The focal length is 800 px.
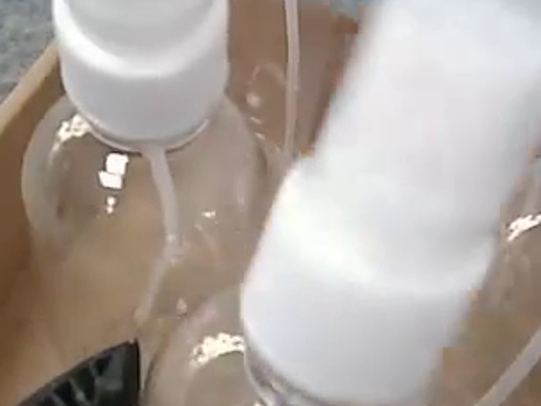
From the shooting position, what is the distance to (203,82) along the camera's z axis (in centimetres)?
10.7

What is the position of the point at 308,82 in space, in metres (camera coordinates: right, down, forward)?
(0.010, -0.031, 0.209)

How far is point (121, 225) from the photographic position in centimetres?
12.6

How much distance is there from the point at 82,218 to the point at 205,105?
1.20 inches

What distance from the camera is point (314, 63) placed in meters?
0.20

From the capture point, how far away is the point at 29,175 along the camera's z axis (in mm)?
134

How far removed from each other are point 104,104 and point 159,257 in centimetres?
3.3

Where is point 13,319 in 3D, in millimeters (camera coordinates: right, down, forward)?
(-67, 30, 205)

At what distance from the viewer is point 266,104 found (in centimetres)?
21.4

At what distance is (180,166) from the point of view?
0.12m

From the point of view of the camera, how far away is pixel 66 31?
3.97 inches

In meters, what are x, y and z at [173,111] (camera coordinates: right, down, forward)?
(-0.013, -0.012, 0.108)

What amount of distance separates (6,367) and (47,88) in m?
0.07

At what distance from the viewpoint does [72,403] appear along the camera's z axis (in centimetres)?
10.9

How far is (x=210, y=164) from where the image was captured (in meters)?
0.12
